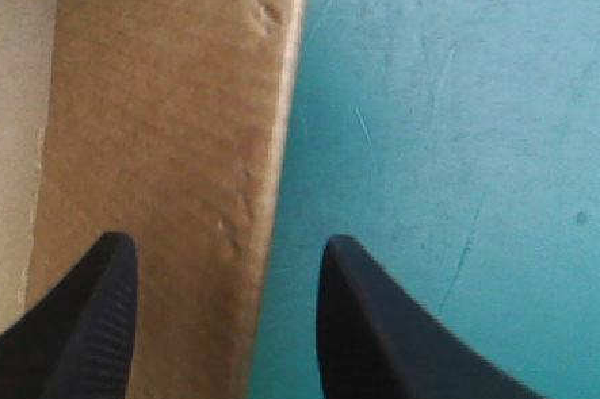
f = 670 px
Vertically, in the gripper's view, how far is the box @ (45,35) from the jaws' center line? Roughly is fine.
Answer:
16 mm up
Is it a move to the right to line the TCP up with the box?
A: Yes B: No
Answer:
B: No
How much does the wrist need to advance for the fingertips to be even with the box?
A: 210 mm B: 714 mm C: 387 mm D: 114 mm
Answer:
D: 114 mm
